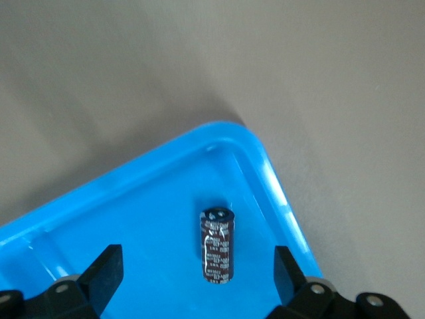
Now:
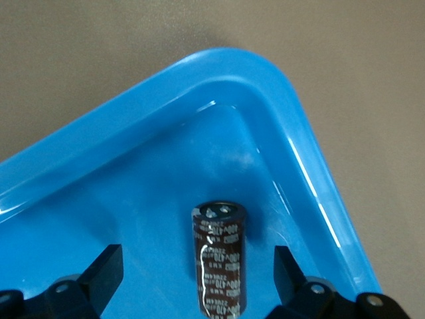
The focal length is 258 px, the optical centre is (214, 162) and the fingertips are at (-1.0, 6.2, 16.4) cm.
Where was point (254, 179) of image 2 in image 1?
[240, 193]
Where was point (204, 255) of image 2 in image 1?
[207, 242]
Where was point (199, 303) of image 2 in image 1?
[203, 272]
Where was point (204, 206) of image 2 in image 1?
[208, 211]
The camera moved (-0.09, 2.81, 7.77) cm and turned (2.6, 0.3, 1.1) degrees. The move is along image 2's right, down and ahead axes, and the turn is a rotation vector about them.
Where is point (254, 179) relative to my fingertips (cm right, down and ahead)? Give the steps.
In image 1: (240, 193)
Lens distortion: small
Corrected for the turn = (240, 193) rotated by (-2.6, -0.3, -1.1) degrees = (240, 204)
Disparity in y = 204 − 179 = 25 px
Pixels from centre = 204 − 162 = 42 px
Depth = (focal length × move down − pixels from centre × move ahead) / disparity = (258 × 2.81 − 42 × 7.77) / 25 = (724.98 − 326.34) / 25 = 398.64 / 25 = 15.9 cm
Right of the camera = (x − centre x) × depth / focal length = (254 − 214) × 15.9 / 258 = 2.5 cm
Down from the camera = (y − centre y) × depth / focal length = (179 − 162) × 15.9 / 258 = 1.0 cm
Offset = (right, down, depth) − fingertips = (2.5, 1.0, 15.9) − (-1.0, 6.2, 16.4) = (3.5, -5.2, -0.5) cm
Would the fingertips close on that exact spot? no
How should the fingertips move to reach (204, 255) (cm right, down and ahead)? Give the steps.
In image 1: (207, 242)
Lens distortion: small
Corrected for the turn = (207, 242) rotated by (-2.6, -0.3, -1.1) degrees = (207, 255)
Disparity in x = 207 − 204 = 3 px, too small to triangulate
Depth ≈ 13.4 cm
Right of the camera = (x − centre x) × depth / focal length = (204 − 214) × 13.4 / 258 = -0.5 cm
Down from the camera = (y − centre y) × depth / focal length = (255 − 162) × 13.4 / 258 = 4.8 cm
Offset = (right, down, depth) − fingertips = (-0.5, 4.8, 13.4) − (-1.0, 6.2, 16.4) = (0.5, -1.4, -3.0) cm
Would the fingertips close on that exact spot? maybe
